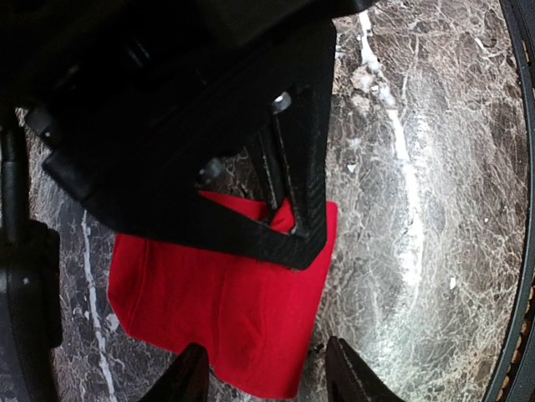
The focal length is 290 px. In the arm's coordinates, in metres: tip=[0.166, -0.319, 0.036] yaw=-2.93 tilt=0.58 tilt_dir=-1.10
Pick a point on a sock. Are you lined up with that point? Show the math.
Sock: at (226, 318)
Spot straight below the gripper: (269, 346)
Gap right in the picture ≈ -0.016 m
Gap up in the picture ≈ 0.011 m
Picture right, in the arm's axes = (cos(yaw), sin(yaw)) = (cos(-2.93), sin(-2.93)) = (-0.978, -0.210)
Picture up, in the arm's axes = (-sin(yaw), cos(yaw)) = (0.210, -0.978)
Move = gap right · picture right + gap up · picture up = -0.016 · (-0.978, -0.210) + 0.011 · (0.210, -0.978) = (0.018, -0.007) m
Goal = tip + move = (0.166, -0.319) + (0.018, -0.007) = (0.184, -0.326) m
Distance to move = √(0.018² + (-0.007)²) = 0.019 m
Lined up (within 0.02 m)? 0.019 < 0.02, so yes
